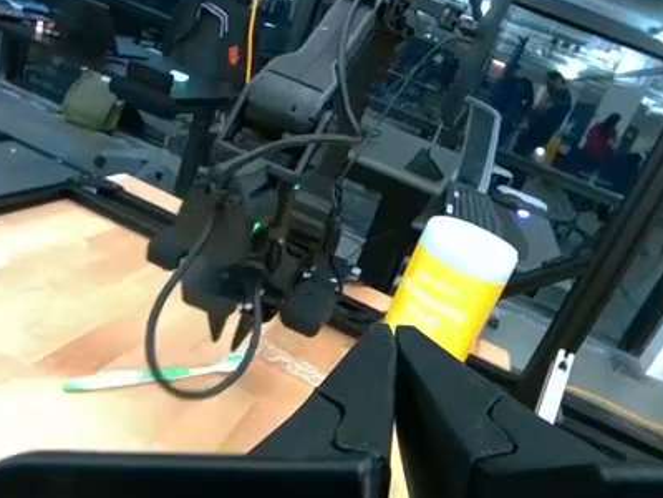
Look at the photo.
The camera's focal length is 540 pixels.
the spot at 633,196 z-depth: 59 cm
the spot at 595,87 z-depth: 330 cm
the spot at 98,103 z-depth: 350 cm
the spot at 169,153 z-depth: 349 cm
